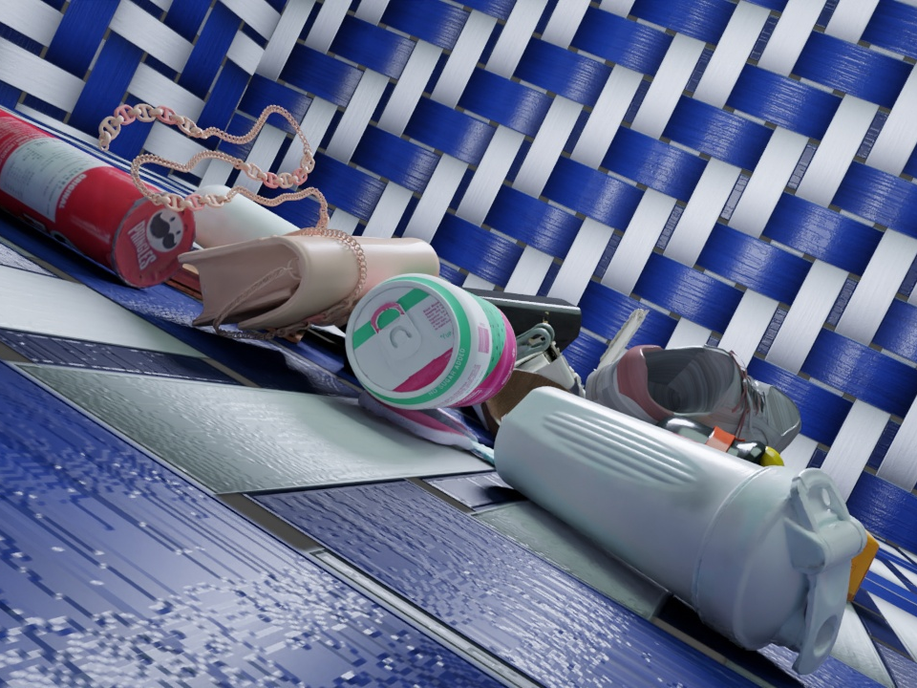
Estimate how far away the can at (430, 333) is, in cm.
62.1
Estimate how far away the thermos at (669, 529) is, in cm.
50.4
